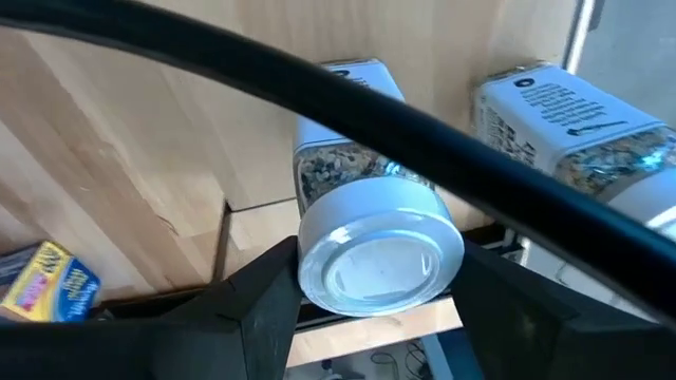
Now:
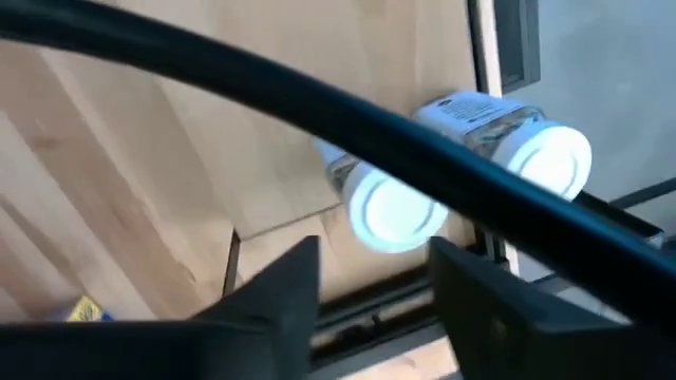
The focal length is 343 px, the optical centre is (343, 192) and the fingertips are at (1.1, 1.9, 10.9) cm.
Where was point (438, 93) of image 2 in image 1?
[515, 62]
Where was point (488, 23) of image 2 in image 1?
out of view
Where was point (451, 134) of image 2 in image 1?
[537, 148]
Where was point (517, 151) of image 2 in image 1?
[663, 211]
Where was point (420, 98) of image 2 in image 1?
[490, 67]
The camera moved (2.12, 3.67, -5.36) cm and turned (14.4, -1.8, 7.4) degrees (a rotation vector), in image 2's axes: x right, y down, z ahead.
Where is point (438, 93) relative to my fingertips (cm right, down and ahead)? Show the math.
Match in image 1: (515, 62)
Lens distortion: small
Corrected for the turn = (515, 62) rotated by (-14.4, 1.8, -7.4) degrees = (505, 132)
Disparity in x = 505 - 438 = 67 px
Pixels from centre = 505 - 343 = 162 px
Depth = (focal length * move right - pixels from centre * move ahead) / disparity = (343 * 2.12 - 162 * (-5.36)) / 67 = (727.16 - (-868.32)) / 67 = 1595.48 / 67 = 23.8 cm
Right of the camera = (x - centre x) * depth / focal length = (438 - 343) * 23.8 / 343 = 6.6 cm
Down from the camera = (y - centre y) * depth / focal length = (93 - 192) * 23.8 / 343 = -6.9 cm
Offset = (right, down, depth) - fingertips = (6.6, -6.9, 23.8) - (1.1, 1.9, 10.9) = (5.5, -8.8, 12.9) cm
Would the fingertips close on that exact spot? no
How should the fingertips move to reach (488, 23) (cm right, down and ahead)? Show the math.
Match in image 1: out of view, so can't triangulate
Estimated depth ≈ 25.5 cm
Right of the camera = (x - centre x) * depth / focal length = (488 - 343) * 25.5 / 343 = 10.8 cm
Down from the camera = (y - centre y) * depth / focal length = (23 - 192) * 25.5 / 343 = -12.6 cm
Offset = (right, down, depth) - fingertips = (10.8, -12.6, 25.5) - (1.1, 1.9, 10.9) = (9.7, -14.5, 14.6) cm
Would the fingertips close on that exact spot? no
